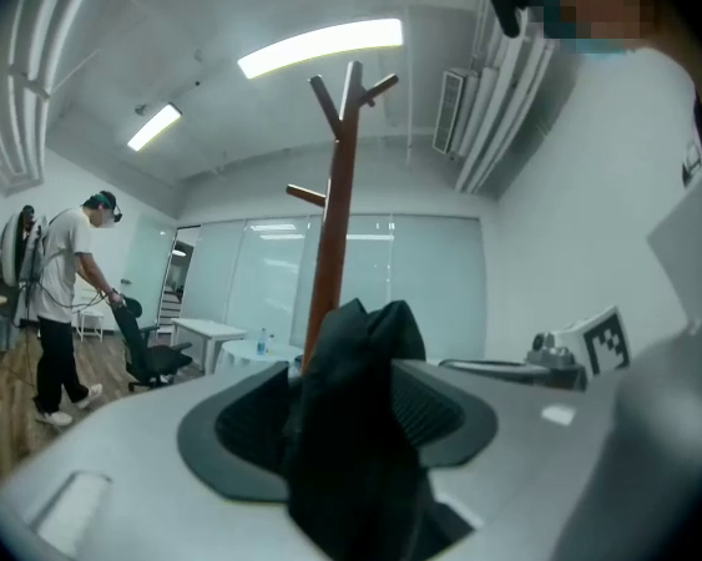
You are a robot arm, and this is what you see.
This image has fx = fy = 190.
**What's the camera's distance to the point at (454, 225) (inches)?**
86.0 inches

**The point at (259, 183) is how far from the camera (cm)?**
277.9 centimeters

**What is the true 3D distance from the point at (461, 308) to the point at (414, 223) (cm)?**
116.1 centimeters

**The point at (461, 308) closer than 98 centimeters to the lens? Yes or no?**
no

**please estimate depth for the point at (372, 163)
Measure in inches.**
98.8 inches

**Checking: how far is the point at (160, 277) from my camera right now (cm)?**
281.6 centimeters

